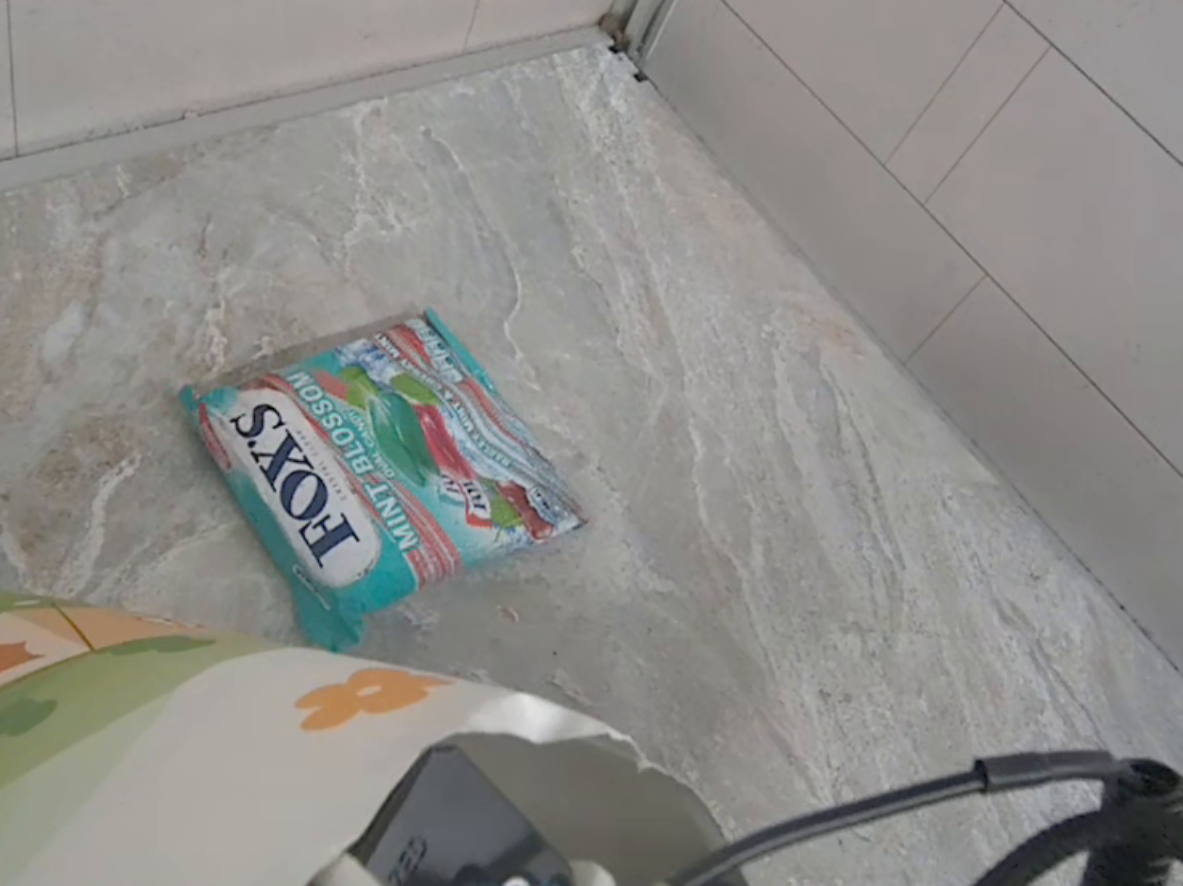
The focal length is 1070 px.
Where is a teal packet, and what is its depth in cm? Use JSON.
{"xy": [392, 480], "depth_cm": 47.0}
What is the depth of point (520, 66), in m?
0.73
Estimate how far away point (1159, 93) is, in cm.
60.1
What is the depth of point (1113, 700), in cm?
59.6
